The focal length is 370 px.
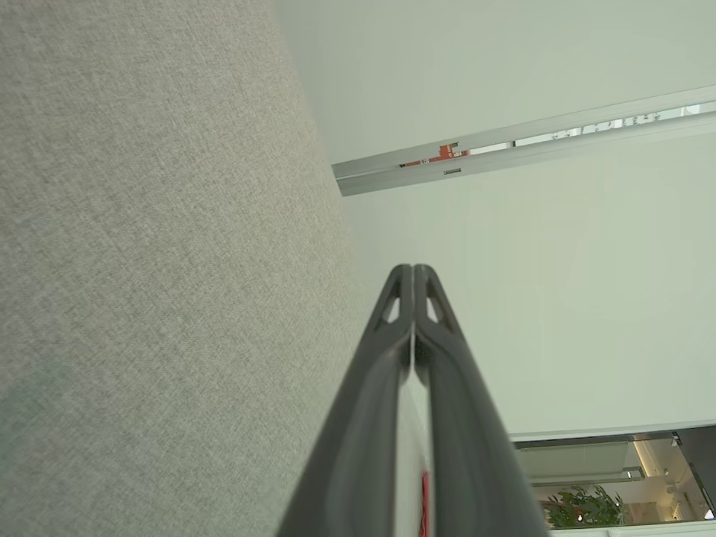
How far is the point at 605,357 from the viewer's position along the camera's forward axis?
2.868ft

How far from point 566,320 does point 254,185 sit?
84.0cm

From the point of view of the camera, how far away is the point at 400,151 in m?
0.692

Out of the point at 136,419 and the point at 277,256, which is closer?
the point at 136,419

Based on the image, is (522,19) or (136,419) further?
(522,19)

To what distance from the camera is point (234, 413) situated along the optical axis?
217 millimetres

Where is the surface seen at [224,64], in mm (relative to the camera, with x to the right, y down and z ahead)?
(-90, -140, 249)

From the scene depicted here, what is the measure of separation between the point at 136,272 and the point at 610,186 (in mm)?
776

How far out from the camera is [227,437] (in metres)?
0.210

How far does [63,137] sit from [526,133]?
675 mm

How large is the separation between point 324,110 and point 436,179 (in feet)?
0.835

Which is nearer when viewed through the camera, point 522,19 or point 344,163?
point 522,19

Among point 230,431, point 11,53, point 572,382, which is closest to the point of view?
point 11,53

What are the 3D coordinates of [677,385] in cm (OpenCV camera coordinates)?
(88.2, 32.9, 88.5)

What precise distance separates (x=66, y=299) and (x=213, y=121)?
137mm

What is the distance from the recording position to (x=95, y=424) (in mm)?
150

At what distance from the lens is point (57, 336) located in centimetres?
14.1

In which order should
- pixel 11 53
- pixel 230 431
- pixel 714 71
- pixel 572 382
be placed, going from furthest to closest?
pixel 572 382, pixel 714 71, pixel 230 431, pixel 11 53

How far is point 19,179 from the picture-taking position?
0.441 ft

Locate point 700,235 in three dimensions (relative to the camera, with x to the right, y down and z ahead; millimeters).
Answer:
(715, -68, 651)

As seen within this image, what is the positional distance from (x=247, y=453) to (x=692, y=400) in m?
1.256

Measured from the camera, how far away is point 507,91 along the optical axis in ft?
1.953

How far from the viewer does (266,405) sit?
24.2 centimetres
